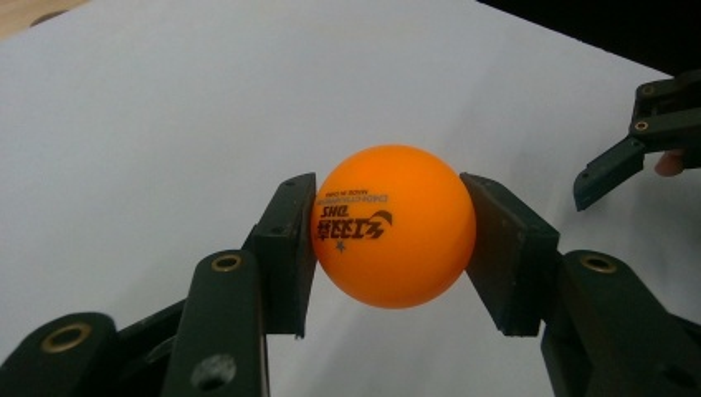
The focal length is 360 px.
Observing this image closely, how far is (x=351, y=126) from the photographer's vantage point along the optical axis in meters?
0.24

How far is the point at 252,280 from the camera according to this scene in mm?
67

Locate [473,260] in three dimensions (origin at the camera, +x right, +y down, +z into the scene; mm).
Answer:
(33, 16, 96)

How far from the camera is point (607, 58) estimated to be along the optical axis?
1.054ft

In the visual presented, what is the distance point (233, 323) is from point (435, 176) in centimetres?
5.7

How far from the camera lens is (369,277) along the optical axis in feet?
0.28

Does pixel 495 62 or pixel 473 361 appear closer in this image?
pixel 473 361

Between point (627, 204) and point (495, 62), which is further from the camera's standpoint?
point (495, 62)

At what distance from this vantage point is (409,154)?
92 mm

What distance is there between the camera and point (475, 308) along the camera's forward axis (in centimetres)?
17.9

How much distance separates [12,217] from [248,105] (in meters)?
0.14

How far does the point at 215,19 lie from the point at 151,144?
0.13 m

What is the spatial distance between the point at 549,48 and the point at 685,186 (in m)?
0.15

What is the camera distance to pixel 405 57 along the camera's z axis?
0.28 meters

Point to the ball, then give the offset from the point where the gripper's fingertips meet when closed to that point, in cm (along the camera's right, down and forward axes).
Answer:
(394, 227), offset (0.0, 0.5, -3.0)

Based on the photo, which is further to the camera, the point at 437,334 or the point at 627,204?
the point at 627,204

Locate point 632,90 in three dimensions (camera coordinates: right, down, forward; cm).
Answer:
(23.7, -9.2, 30.0)

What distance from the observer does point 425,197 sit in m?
0.08
